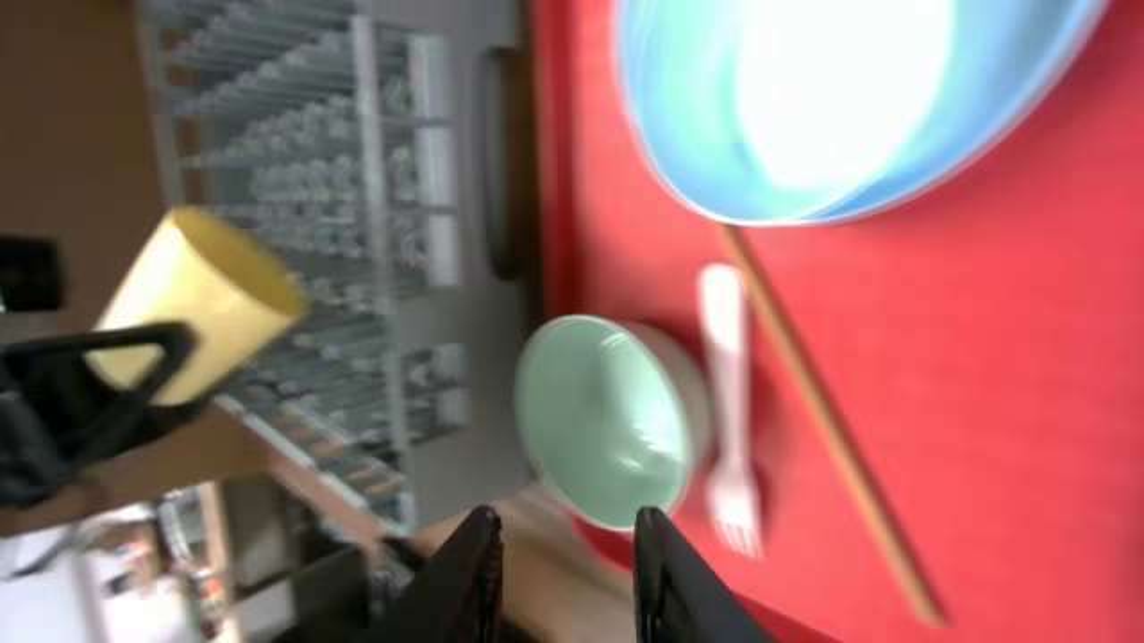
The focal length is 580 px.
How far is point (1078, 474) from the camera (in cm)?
20.8
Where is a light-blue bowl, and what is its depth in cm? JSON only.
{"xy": [1010, 43], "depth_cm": 19.0}
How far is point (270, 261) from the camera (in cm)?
32.8
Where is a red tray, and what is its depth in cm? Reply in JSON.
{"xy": [962, 300], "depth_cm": 22.4}
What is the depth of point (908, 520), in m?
0.25
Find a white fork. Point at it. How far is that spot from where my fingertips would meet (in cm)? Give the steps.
Where the fingertips would meet: at (565, 533), depth ≈ 9.5 cm
White fork: at (733, 490), depth ≈ 30.3 cm
Forward = object depth - fingertip depth = 30.3 - 9.5 = 20.8 cm
Right of the fingertips ≈ 8.8 cm
Down from the fingertips ≈ 5.4 cm
Straight-line distance = sqrt(forward^2 + right^2 + down^2) = sqrt(20.8^2 + 8.8^2 + 5.4^2) = 23.2 cm
